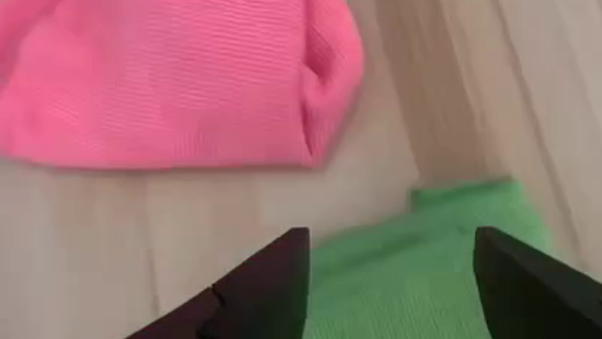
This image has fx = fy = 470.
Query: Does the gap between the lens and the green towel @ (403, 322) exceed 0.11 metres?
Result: Yes
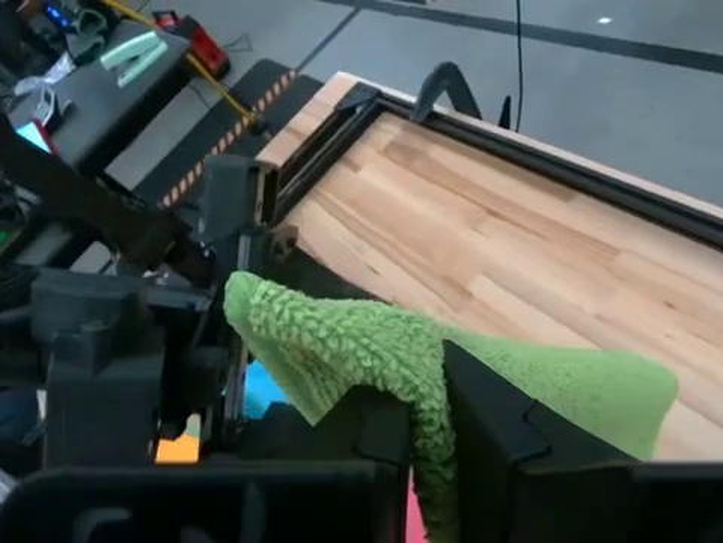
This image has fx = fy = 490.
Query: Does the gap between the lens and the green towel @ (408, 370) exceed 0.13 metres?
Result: No
